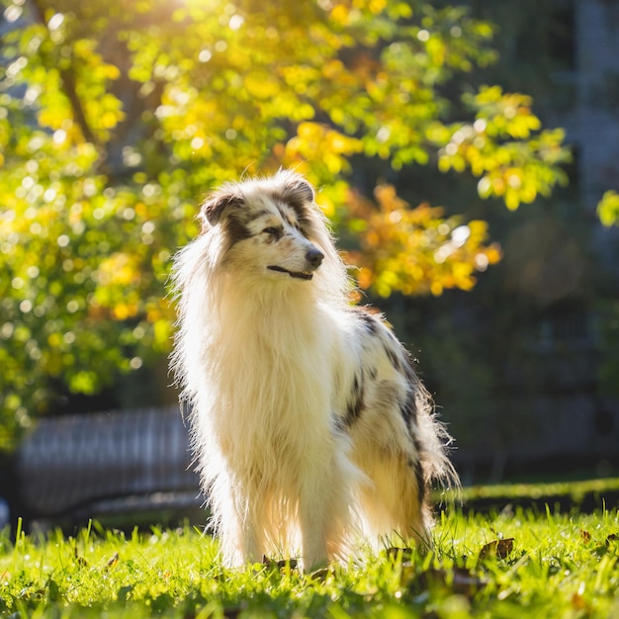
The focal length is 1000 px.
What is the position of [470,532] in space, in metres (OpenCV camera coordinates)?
(0.88, 1.22, 5.45)

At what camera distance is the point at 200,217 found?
4809 mm

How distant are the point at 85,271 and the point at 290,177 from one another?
4513 millimetres

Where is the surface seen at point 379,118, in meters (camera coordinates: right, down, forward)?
(0.68, -1.88, 9.80)

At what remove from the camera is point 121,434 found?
41.4 ft

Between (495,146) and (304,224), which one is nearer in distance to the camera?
(304,224)

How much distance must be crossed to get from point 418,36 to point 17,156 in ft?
13.0

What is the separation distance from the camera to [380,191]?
10.6 m

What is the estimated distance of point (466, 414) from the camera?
18.7m

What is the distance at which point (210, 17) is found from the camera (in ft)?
29.8

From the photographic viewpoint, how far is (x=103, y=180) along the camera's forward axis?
8.84m

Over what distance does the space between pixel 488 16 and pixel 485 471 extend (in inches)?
364

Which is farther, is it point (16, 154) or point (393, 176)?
point (393, 176)

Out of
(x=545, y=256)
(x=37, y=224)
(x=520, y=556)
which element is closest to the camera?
(x=520, y=556)

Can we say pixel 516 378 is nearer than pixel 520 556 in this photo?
No

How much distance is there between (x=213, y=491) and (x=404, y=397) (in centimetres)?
112

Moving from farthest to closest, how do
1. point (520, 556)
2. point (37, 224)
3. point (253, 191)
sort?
1. point (37, 224)
2. point (253, 191)
3. point (520, 556)

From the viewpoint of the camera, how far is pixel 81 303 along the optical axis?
9188 mm

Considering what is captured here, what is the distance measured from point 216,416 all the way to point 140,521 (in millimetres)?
6798

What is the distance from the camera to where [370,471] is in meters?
5.15

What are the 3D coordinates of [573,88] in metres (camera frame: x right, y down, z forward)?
(5.94, -4.98, 22.53)

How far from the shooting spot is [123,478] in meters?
12.6

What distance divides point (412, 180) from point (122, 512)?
38.5ft
